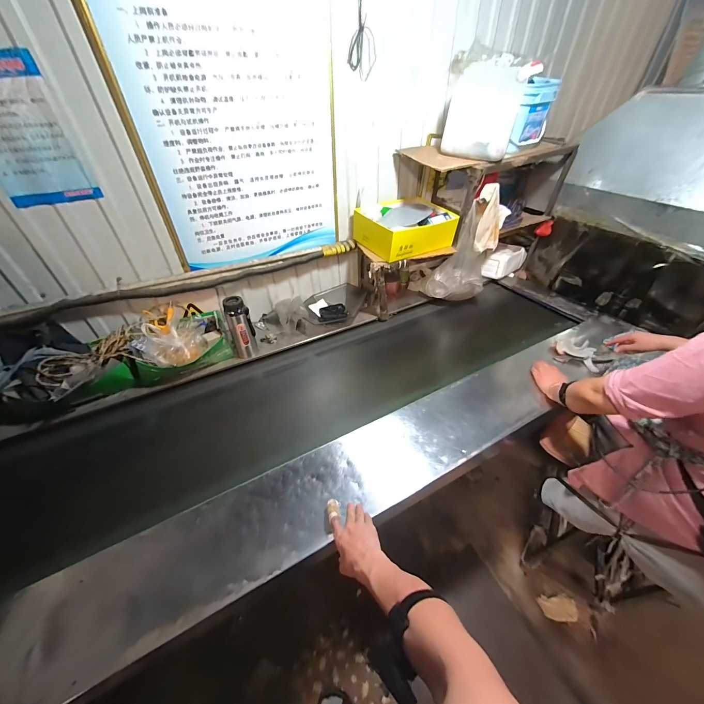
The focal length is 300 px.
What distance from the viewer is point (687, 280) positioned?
1.152 meters

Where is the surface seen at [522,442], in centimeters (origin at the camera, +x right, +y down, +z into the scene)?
(92.8, 49.3, 165.3)

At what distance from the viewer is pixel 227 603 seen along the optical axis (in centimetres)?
59.3

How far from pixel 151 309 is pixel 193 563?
38.88 inches

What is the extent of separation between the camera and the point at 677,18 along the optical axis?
135.0 centimetres

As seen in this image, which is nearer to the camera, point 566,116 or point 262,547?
point 262,547

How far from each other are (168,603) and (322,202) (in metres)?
1.264

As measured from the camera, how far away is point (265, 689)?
3.334ft

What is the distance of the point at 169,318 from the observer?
3.992 ft

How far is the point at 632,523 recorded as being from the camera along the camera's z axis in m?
0.770

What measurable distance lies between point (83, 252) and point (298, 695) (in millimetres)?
1698

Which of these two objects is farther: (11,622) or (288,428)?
(288,428)

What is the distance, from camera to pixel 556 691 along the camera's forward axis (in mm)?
1024

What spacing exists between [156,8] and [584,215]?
1.641 meters

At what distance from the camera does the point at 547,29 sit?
116.3 centimetres

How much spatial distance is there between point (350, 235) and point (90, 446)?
1.284m

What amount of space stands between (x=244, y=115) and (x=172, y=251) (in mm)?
525

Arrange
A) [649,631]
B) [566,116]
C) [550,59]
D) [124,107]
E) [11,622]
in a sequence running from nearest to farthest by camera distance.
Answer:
[11,622]
[124,107]
[649,631]
[550,59]
[566,116]

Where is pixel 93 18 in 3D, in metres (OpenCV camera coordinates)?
(-0.569, -0.734, 0.671)

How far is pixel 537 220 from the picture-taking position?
4.732ft

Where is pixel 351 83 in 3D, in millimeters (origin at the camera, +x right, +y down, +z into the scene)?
(-3, -871, 987)

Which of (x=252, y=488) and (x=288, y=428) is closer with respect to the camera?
(x=252, y=488)

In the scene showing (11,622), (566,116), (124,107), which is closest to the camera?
(11,622)
